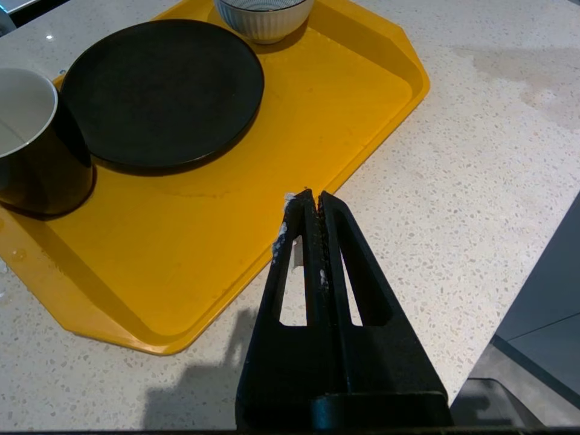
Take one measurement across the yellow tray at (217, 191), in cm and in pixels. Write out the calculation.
Real span ≈ 40.5 cm
Edges: (28, 289), (430, 82)
Span in pixels = √((430 - 28)² + (289 - 82)²) = 452 px
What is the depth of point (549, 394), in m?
1.043
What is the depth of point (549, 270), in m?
0.735
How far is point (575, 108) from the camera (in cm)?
41.1
